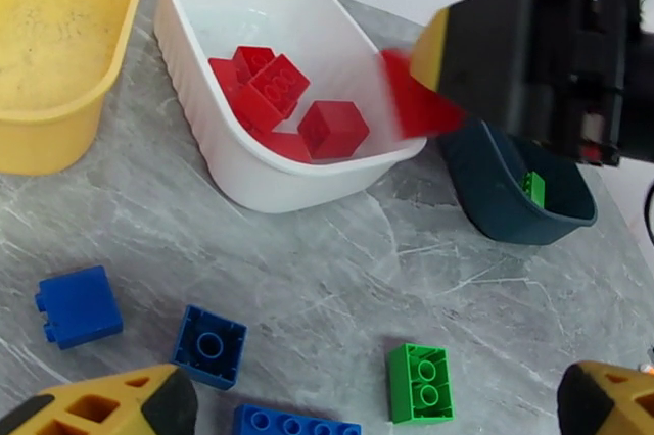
In a 180-degree rotated copy of this photo, is the gripper to the left of the blue legos?
Yes
Does a rightward nudge carry the blue legos away from the centre or toward the centre of the image?
Toward the centre
Which way, right or left, should you tell someone standing behind the camera and facing the same way to turn so the teal tray at <514, 209> is straight ahead?
Right
